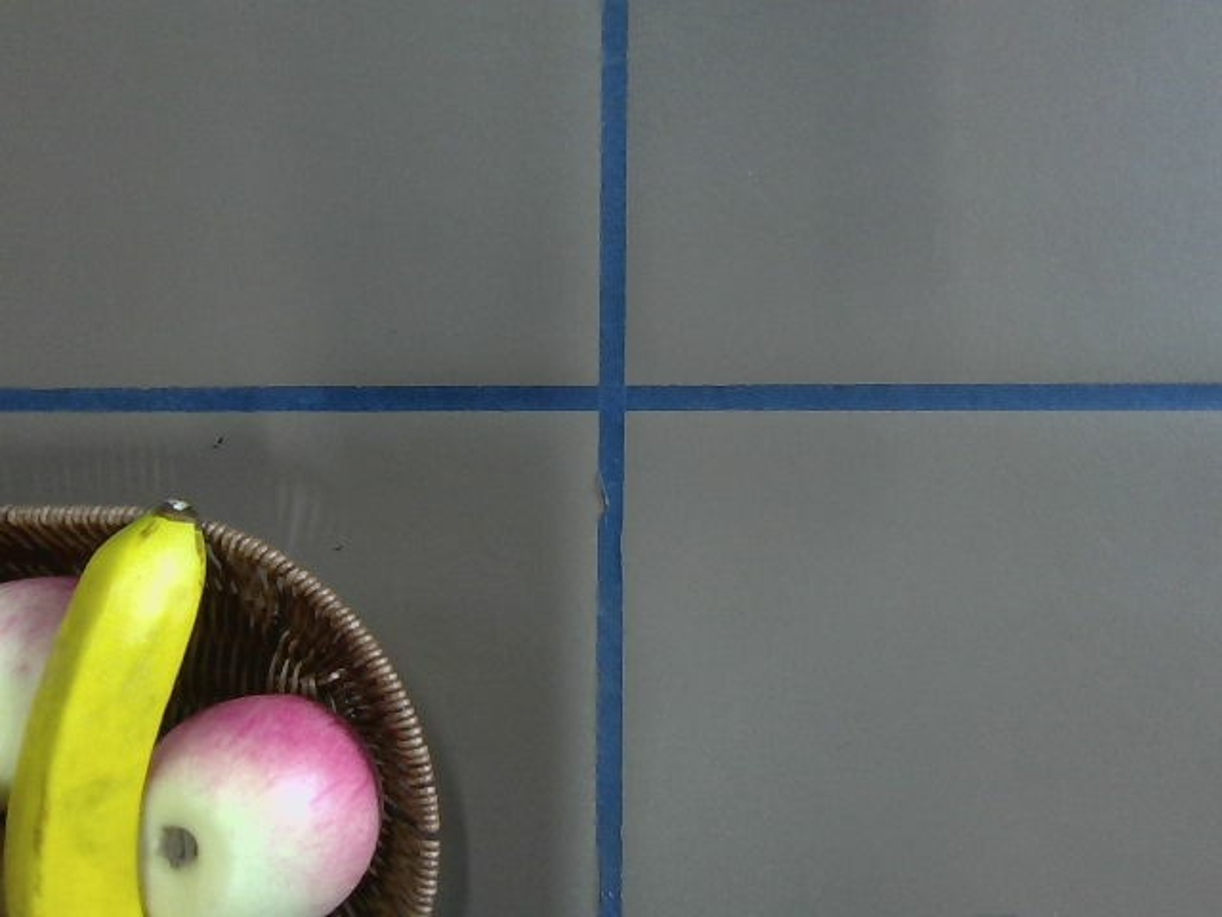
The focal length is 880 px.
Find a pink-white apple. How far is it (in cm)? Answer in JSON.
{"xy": [268, 803], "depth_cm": 27.7}
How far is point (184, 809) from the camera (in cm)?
27.3
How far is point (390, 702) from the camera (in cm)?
31.1
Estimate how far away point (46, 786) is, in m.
0.26
